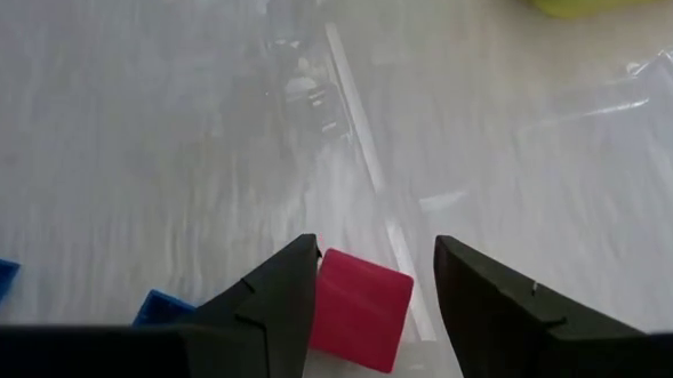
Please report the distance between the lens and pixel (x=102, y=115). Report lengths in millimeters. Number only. 168
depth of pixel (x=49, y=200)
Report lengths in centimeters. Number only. 15.2
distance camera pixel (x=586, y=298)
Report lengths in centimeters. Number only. 15.7
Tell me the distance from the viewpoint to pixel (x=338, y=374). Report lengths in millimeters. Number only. 138
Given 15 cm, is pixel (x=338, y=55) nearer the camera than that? no
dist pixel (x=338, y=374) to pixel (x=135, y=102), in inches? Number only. 5.8
